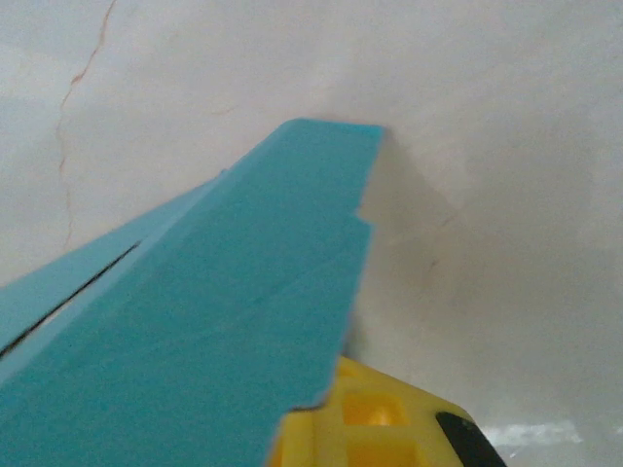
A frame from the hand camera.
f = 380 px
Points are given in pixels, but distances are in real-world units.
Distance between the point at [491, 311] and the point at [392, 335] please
29 mm
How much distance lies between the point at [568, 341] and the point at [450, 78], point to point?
73 mm
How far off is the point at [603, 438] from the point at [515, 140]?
77 mm
